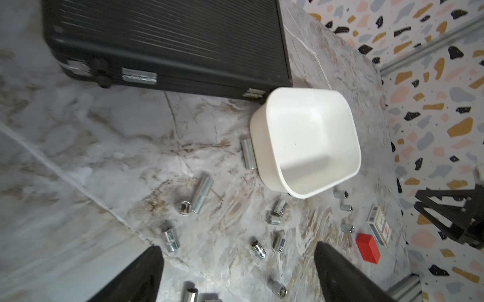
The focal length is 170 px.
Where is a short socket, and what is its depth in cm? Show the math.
Pixel: (258, 249)
Edges: (253, 242), (264, 257)
Size in pixels = sqrt((264 - 253)**2 + (257 - 242)**2) = 19 px
Actual size ~ 2.9 cm
Distance = focal length * actual size / size in pixels = 170 * 2.9 / 19 = 25.9 cm
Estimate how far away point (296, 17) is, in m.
0.427
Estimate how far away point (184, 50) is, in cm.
19.4
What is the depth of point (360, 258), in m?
0.421
